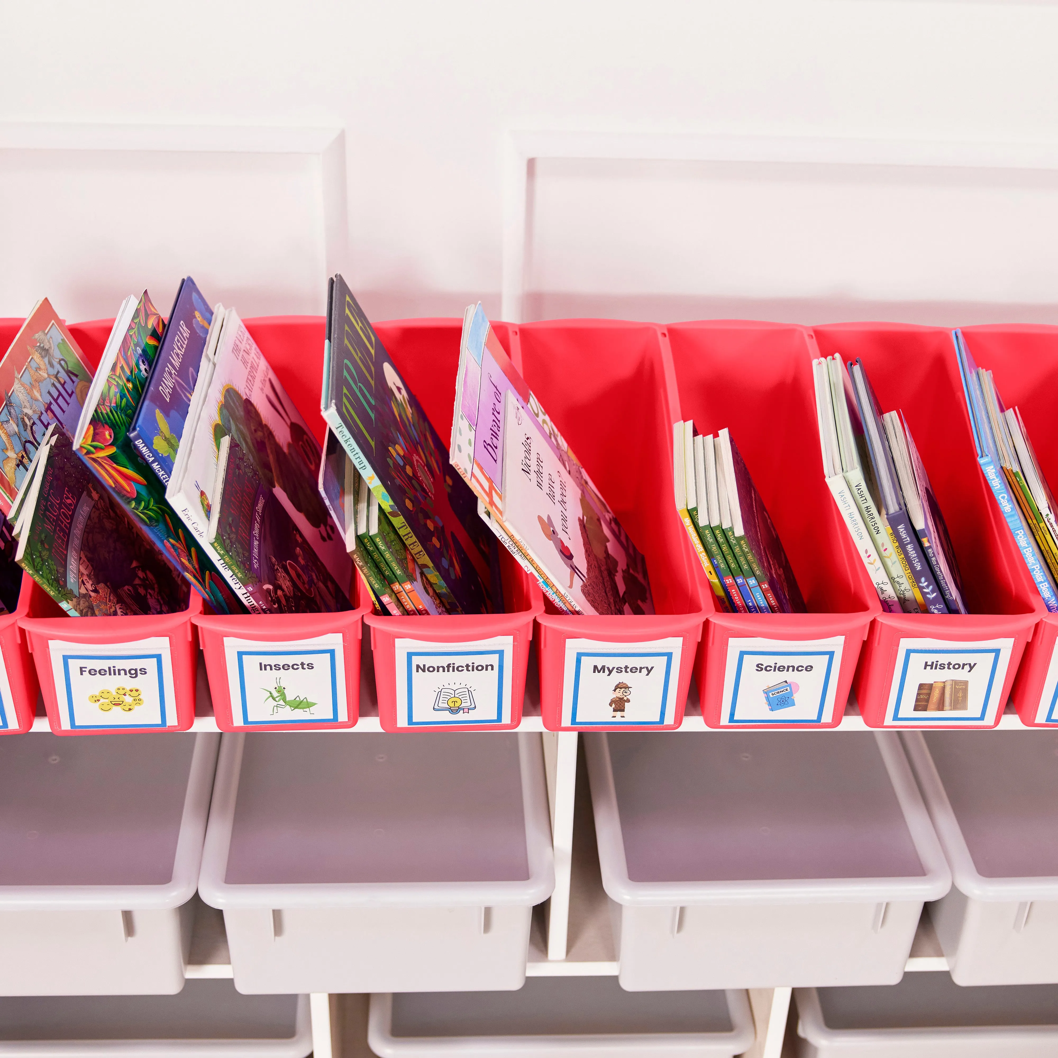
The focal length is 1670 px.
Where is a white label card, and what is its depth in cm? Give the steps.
Pixel: (114, 685)
Endpoints: (55, 680), (175, 691)
Size in pixels = √((175 − 55)² + (691 − 680)²) = 121 px
Physical size ≈ 8.4 cm
Distance = focal length × physical size ÷ size in pixels = 1670 × 8.4 ÷ 121 = 115.9 cm
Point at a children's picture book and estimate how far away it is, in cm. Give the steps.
Pixel: (403, 459)
Endpoints: (330, 282), (483, 612)
Size in pixels = √((483 − 330)² + (612 − 282)²) = 364 px
Physical size ≈ 27.1 cm
Distance = focal length × physical size ÷ size in pixels = 1670 × 27.1 ÷ 364 = 124.3 cm
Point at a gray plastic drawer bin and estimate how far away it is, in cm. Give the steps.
Pixel: (760, 858)
Endpoints: (598, 839), (950, 877)
Size in pixels = √((950 − 598)² + (877 − 839)²) = 354 px
Physical size ≈ 29.2 cm
Distance = focal length × physical size ÷ size in pixels = 1670 × 29.2 ÷ 354 = 137.8 cm
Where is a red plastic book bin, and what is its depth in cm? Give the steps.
Pixel: (460, 634)
Endpoints: (432, 320), (460, 729)
Size in pixels = √((460 − 432)² + (729 − 320)²) = 410 px
Physical size ≈ 29.2 cm
Distance = focal length × physical size ÷ size in pixels = 1670 × 29.2 ÷ 410 = 118.9 cm
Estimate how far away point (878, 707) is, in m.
1.22
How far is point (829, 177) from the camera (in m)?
1.38
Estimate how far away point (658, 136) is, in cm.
134.9
